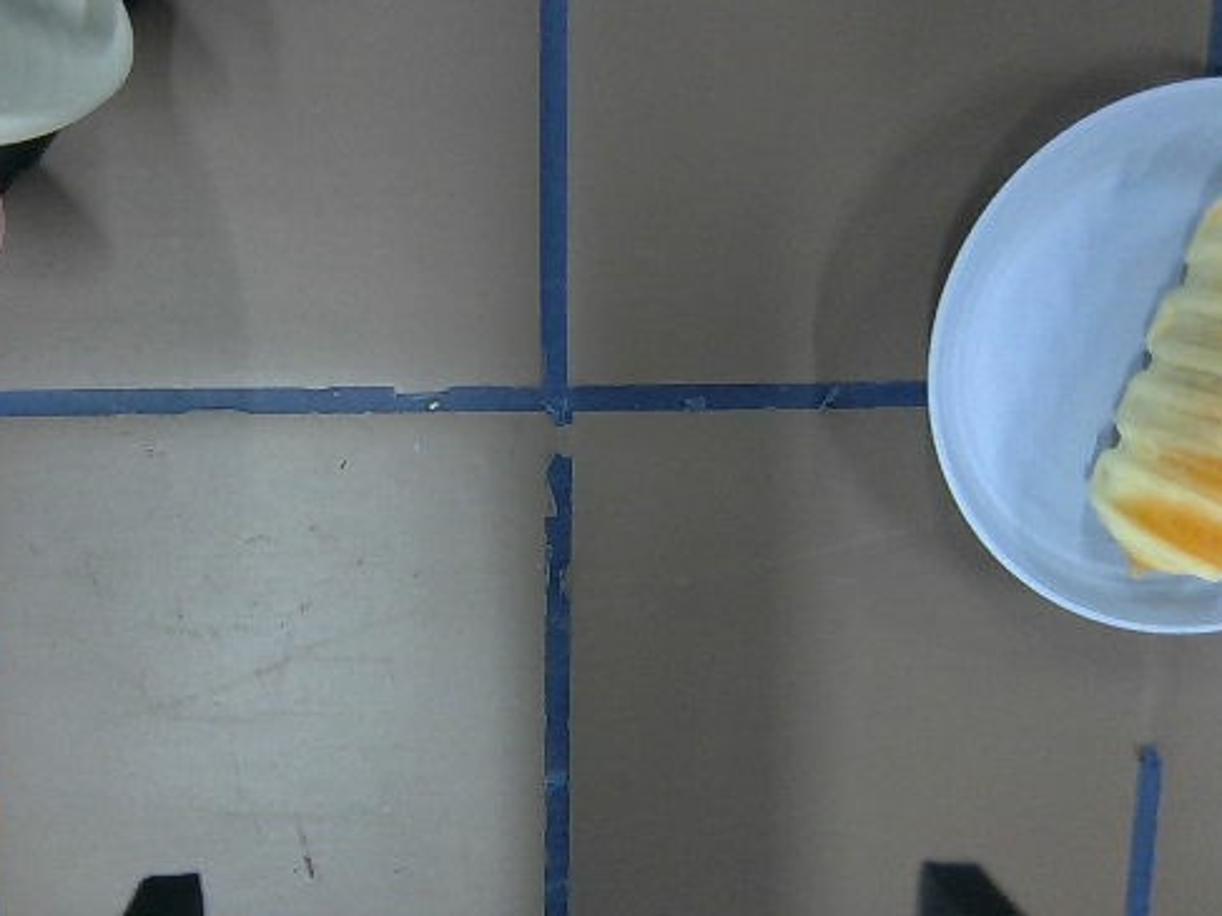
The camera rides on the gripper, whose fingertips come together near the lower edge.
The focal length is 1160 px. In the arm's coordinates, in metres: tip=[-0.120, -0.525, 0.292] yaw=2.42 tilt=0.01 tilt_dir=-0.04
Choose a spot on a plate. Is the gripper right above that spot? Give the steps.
Plate: at (1070, 259)
Where the gripper would land: (506, 530)
Error right in the image ≈ 0.213 m
Error up in the image ≈ 0.101 m
Image right, in the arm's axes = (cos(yaw), sin(yaw)) = (cos(2.42), sin(2.42)) = (-0.751, 0.661)
Image up, in the arm's axes = (-sin(yaw), cos(yaw)) = (-0.661, -0.751)
Move = error right * image right + error up * image up = 0.213 * (-0.751, 0.661) + 0.101 * (-0.661, -0.751) = (-0.227, 0.065) m
New position = tip + move = (-0.120, -0.525) + (-0.227, 0.065) = (-0.347, -0.460) m
Distance to move = sqrt((-0.227)^2 + 0.065^2) = 0.236 m
Lined up (within 0.02 m)? 0.236 >= 0.02, so no
